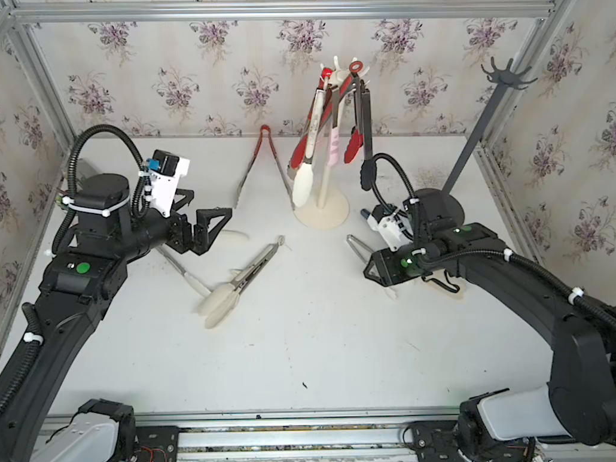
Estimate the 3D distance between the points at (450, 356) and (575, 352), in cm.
47.8
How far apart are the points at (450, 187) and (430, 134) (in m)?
0.322
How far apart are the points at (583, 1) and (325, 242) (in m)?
0.754
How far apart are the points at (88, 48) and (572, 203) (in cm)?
116.1
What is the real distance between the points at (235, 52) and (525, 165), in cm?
79.0
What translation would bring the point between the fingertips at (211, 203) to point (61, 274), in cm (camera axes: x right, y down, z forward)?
-15.1, 7.3, -21.1
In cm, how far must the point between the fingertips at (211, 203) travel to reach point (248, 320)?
31.0
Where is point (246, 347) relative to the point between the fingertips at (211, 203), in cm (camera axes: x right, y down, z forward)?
5.1, 29.2, 13.2
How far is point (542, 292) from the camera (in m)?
0.509
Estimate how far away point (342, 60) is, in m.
1.113
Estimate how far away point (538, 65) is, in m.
1.065
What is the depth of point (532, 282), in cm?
52.5
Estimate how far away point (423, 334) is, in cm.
90.0
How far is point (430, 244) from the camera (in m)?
0.660
